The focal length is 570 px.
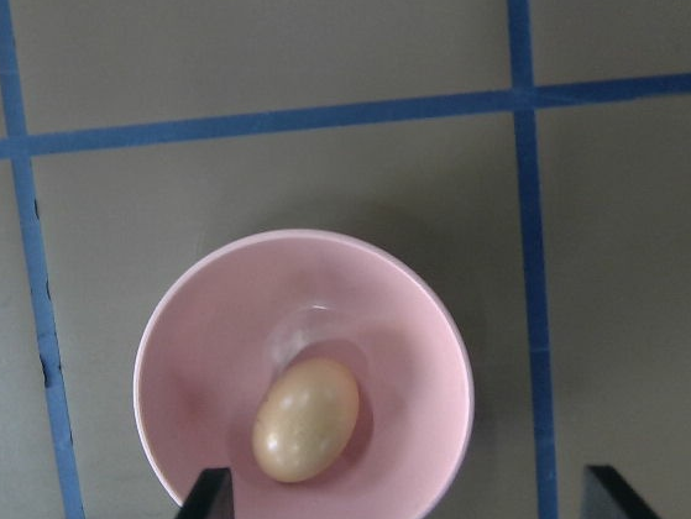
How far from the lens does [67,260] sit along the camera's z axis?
282 millimetres

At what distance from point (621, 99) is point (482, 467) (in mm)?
186

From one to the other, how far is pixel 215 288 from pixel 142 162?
78mm

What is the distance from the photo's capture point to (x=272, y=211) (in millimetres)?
273

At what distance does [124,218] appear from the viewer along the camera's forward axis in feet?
0.91

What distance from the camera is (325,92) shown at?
0.27m

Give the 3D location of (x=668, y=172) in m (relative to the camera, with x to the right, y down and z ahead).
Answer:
(0.148, -0.040, 0.259)

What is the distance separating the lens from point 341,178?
26.9cm

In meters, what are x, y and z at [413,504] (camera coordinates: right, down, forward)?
(0.028, 0.100, 0.230)

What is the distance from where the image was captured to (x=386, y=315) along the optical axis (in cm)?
25.9

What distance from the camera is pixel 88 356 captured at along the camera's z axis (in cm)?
28.7

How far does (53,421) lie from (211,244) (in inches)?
4.88

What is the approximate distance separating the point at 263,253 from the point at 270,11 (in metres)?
0.12

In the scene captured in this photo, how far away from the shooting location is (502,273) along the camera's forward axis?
268mm

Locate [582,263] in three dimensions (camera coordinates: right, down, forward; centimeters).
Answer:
(11.1, 0.2, 26.5)

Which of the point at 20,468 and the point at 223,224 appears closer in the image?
the point at 223,224

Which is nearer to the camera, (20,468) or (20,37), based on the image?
(20,37)

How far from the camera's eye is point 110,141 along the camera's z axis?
10.83 inches

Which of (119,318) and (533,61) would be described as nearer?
(533,61)

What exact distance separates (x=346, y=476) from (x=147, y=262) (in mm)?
139

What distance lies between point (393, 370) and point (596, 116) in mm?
149
